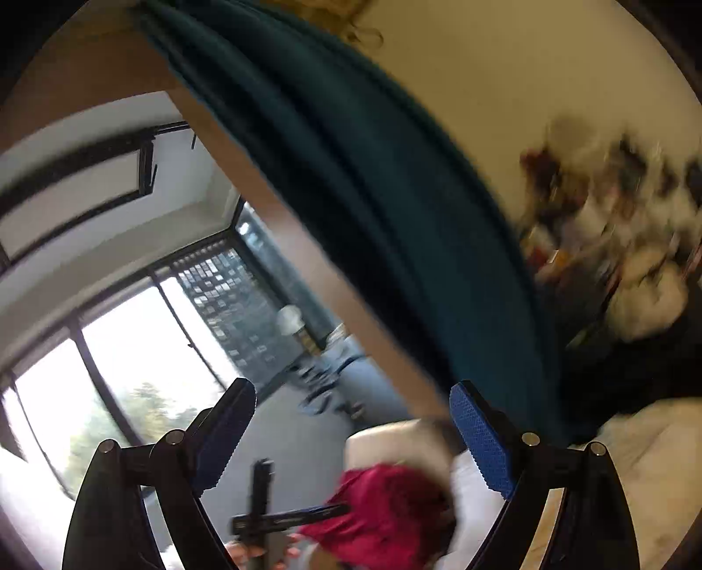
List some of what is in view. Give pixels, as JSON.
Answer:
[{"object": "window", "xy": [145, 368]}]

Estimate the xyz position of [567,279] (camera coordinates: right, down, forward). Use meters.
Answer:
(0.495, -0.045, 0.464)

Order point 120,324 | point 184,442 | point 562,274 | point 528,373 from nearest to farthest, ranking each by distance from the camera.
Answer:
point 184,442 < point 528,373 < point 562,274 < point 120,324

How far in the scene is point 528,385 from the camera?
356mm

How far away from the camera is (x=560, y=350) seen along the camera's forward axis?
1.374ft

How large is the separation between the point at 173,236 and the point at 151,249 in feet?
0.62

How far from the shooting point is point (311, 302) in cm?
187.7

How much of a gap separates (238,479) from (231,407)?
5.332 feet

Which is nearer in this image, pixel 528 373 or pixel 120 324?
pixel 528 373

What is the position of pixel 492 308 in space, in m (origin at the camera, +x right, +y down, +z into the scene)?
(0.197, 0.012, 0.336)

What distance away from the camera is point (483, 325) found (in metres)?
0.34

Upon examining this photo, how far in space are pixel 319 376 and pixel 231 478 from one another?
0.83 meters

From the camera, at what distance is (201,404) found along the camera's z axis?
4.300 ft

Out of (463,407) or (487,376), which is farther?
(487,376)

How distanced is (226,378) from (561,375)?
1.65 meters

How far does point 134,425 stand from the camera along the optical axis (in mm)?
1003

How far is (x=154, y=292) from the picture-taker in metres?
1.44

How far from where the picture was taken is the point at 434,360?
37.1 centimetres
